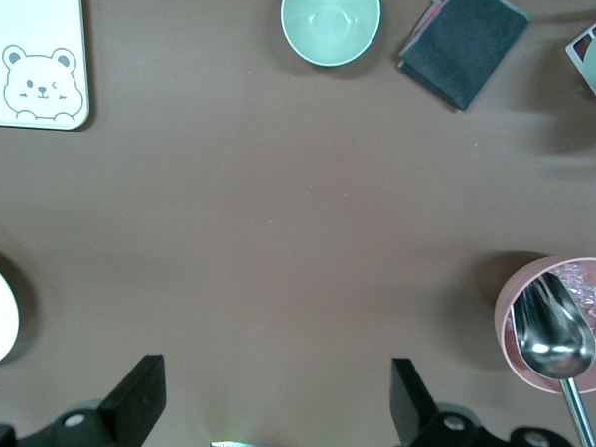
**Question:** I need to know if the point at x=78, y=311 is closer than 100cm to the camera.
**Answer:** Yes

**Question:** I need to know if the point at x=239, y=242 is closer than 20cm to the camera.
**Answer:** No

**Question:** I need to know if the point at x=174, y=267 is closer than 30cm to the camera.
**Answer:** No

**Question:** I need to know if the point at x=330, y=179 is closer than 100cm to the camera.
**Answer:** Yes

**Question:** I need to know if the point at x=584, y=132 is closer than 100cm to the camera.
**Answer:** Yes

**Question:** I need to know if the point at x=61, y=177 is closer than 40cm to the camera.
**Answer:** No

**Question:** How far from the camera would you say the point at x=77, y=183 is, in centimetres?
**Answer:** 58.5cm

